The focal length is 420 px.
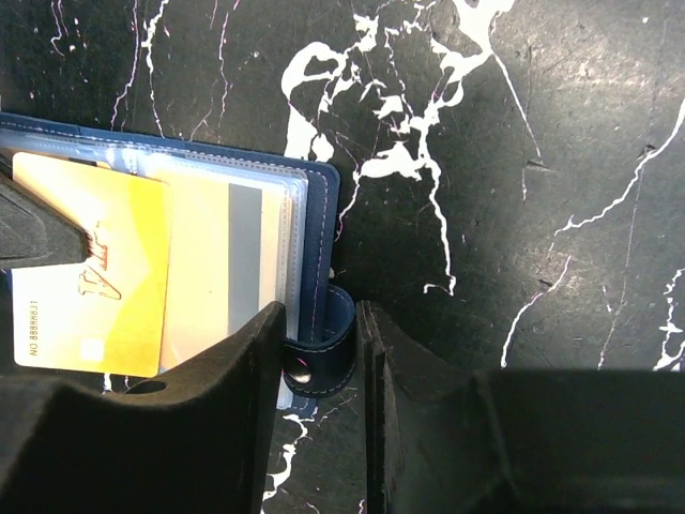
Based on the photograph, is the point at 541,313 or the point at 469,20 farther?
the point at 541,313

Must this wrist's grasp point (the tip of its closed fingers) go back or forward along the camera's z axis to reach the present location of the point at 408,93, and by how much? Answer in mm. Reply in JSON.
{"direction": "back", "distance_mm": 26}

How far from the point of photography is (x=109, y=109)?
154 mm

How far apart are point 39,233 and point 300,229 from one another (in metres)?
0.09

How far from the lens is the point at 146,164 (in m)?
0.15

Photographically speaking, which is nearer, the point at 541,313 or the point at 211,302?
the point at 541,313

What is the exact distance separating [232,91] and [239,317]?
80 mm

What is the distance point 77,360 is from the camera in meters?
0.17

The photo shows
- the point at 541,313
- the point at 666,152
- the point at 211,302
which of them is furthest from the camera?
the point at 211,302

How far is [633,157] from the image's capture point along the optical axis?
0.371ft

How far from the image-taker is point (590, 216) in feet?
0.40

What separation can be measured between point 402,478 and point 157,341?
0.444 ft

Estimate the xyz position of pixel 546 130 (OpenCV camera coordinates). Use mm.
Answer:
(57, -37, 117)

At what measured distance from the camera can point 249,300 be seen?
154mm

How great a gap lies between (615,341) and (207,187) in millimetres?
142

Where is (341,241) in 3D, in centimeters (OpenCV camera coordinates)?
(0.0, -0.7, 14.6)

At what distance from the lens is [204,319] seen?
6.41 inches

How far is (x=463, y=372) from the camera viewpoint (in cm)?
15.0

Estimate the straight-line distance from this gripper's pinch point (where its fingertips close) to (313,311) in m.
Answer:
0.004

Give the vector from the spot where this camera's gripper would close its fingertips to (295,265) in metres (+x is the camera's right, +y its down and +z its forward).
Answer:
(-0.008, -0.015, -0.004)

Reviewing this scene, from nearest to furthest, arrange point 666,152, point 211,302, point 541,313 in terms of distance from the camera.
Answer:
point 666,152 < point 541,313 < point 211,302

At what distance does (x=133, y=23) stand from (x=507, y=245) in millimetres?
144

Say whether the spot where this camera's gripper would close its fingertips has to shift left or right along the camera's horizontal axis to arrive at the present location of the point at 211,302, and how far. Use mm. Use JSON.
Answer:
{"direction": "left", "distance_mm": 42}

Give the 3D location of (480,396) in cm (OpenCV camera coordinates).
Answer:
(1.2, 1.2, 3.6)

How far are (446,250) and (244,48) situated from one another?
0.09m

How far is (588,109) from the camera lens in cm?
11.2
